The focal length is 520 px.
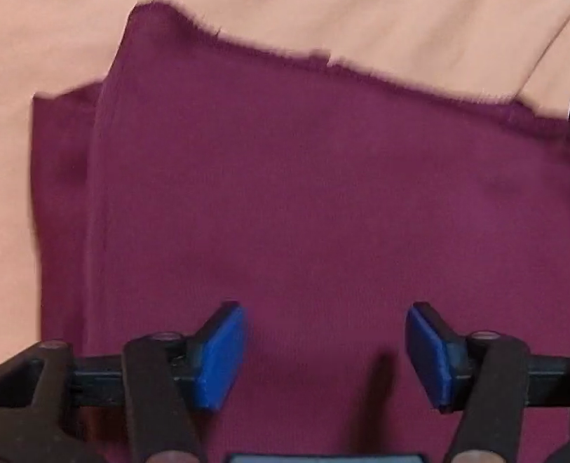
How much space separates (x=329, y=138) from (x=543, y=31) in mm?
273

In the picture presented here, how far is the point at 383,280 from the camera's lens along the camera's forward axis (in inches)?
7.85

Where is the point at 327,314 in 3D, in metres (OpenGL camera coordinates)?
(0.015, -0.029, -0.182)

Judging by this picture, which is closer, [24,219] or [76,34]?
[24,219]

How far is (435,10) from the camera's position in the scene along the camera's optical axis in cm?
34.8

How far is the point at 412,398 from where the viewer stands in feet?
0.573

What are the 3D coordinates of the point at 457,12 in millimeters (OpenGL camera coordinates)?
(130, 167, -357)

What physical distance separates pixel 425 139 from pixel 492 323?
9.6 centimetres

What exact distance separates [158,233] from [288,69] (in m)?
0.118

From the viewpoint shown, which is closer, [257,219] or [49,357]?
[49,357]

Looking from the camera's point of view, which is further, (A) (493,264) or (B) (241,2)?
(B) (241,2)

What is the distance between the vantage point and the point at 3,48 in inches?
8.57

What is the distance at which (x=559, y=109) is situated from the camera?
361 millimetres

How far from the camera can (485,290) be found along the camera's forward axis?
0.211m

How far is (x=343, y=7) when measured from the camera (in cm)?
31.4

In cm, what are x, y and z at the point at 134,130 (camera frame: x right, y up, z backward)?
(-6.0, 3.9, -19.8)

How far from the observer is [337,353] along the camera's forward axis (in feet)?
0.576

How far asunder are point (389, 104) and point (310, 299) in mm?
116

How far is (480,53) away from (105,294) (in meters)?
0.309

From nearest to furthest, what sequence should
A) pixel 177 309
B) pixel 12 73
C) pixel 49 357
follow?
pixel 49 357
pixel 177 309
pixel 12 73

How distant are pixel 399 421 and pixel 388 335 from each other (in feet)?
0.104

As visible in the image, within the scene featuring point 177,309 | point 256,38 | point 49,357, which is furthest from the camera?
point 256,38

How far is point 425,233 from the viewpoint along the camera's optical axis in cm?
22.2
